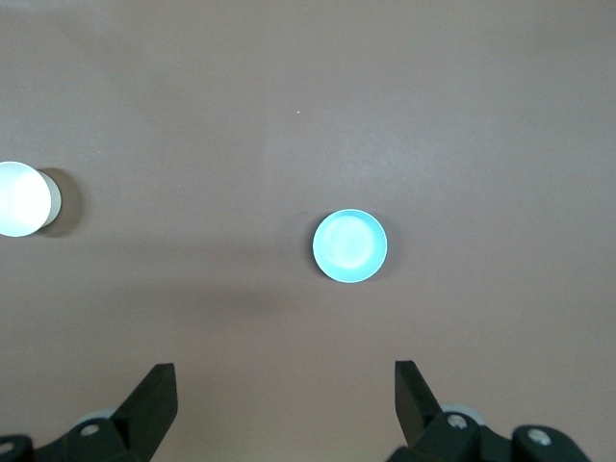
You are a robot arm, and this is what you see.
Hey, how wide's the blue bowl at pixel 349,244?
~4.8 in
